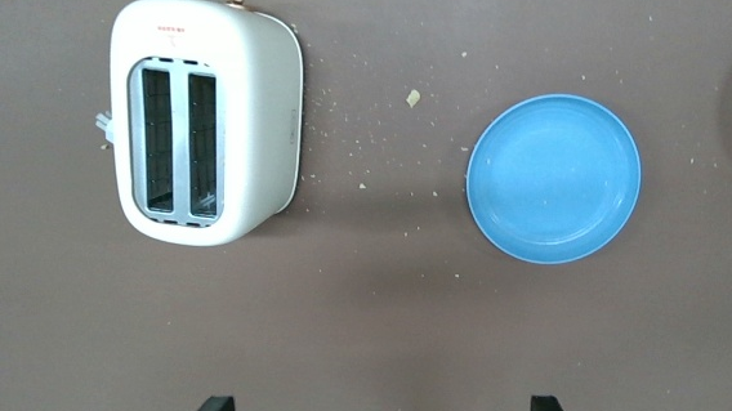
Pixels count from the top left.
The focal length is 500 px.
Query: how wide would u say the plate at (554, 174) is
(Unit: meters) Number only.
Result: 0.20
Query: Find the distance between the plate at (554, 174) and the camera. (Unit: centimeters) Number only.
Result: 59
